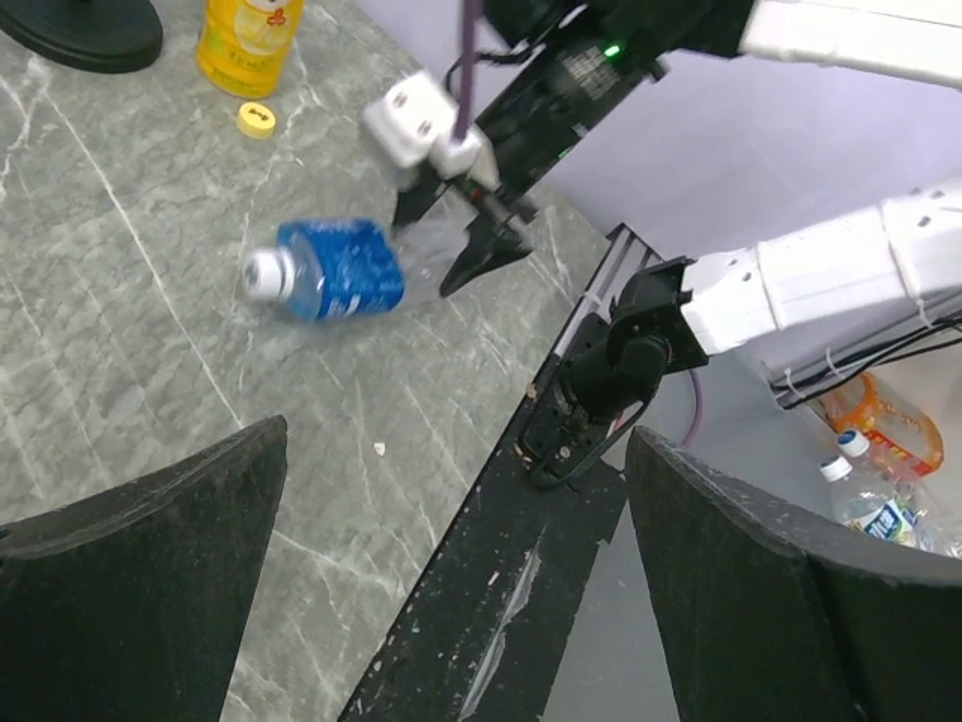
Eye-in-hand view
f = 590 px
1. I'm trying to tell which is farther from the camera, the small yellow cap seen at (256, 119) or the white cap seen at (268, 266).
the small yellow cap
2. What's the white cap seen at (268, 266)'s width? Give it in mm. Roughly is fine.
roughly 36 mm
